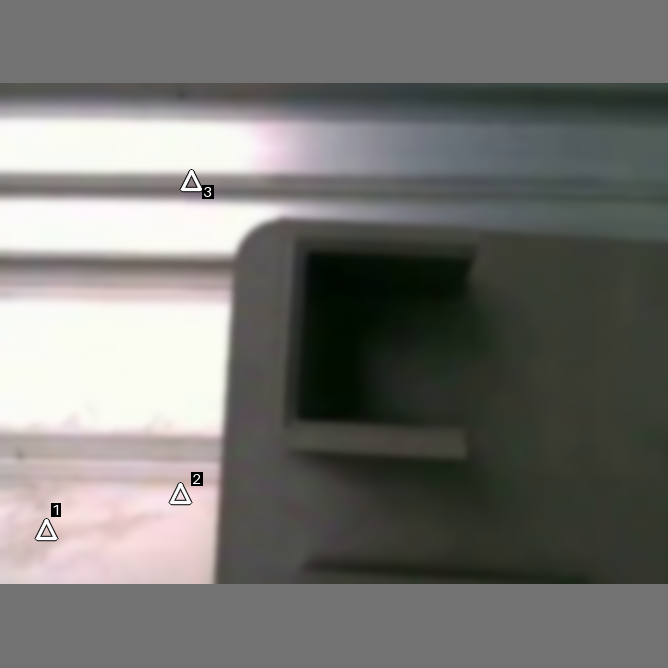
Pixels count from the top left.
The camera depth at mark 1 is 18.5 cm.
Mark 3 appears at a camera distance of 19.2 cm.
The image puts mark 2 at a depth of 18.4 cm.
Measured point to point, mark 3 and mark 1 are 8.2 cm apart.
